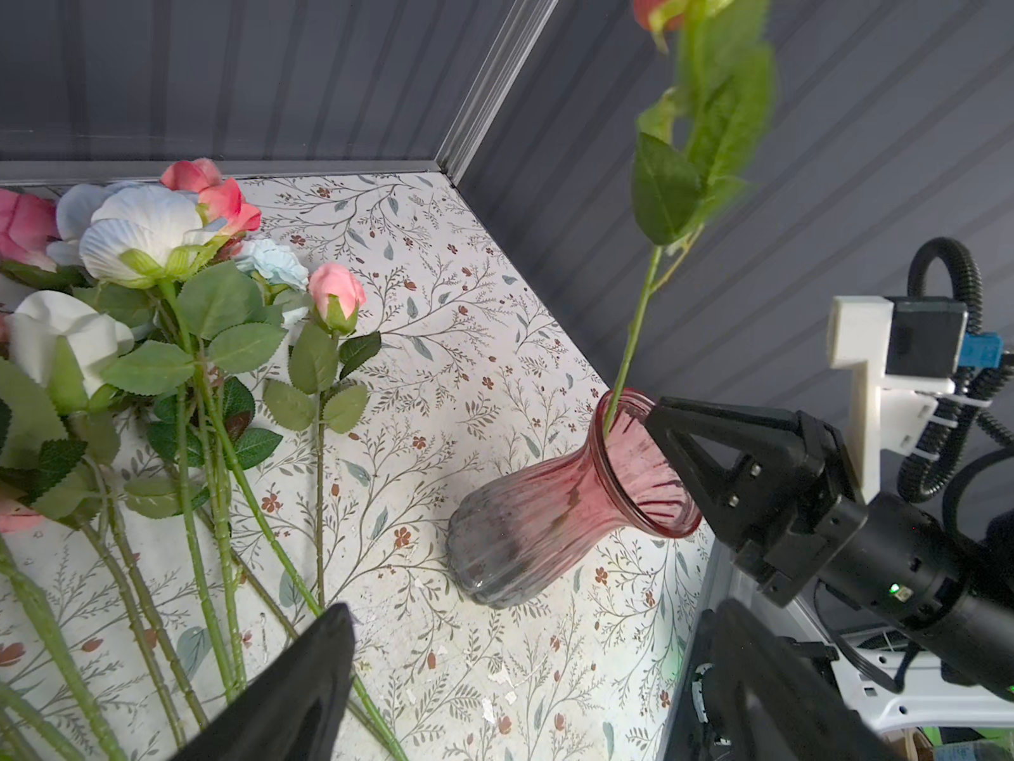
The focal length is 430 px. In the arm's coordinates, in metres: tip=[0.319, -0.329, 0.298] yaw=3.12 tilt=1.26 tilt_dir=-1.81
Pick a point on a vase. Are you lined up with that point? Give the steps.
Vase: pixel (530, 520)
Where the gripper would land, going straight down: (281, 734)
Gap right in the picture ≈ 0.108 m
Gap up in the picture ≈ 0.111 m
Picture right, in the arm's axes = (cos(yaw), sin(yaw)) = (cos(3.12), sin(3.12)) = (-1.000, 0.022)
Picture up, in the arm's axes = (-sin(yaw), cos(yaw)) = (-0.022, -1.000)
Move = gap right × picture right + gap up × picture up = 0.108 × (-1.000, 0.022) + 0.111 × (-0.022, -1.000) = (-0.110, -0.109) m
Target = tip + move = (0.319, -0.329) + (-0.110, -0.109) = (0.209, -0.438) m
Distance to move = √((-0.110)² + (-0.109)²) = 0.155 m
Lined up (within 0.02 m)? 0.155 ≥ 0.02, so no
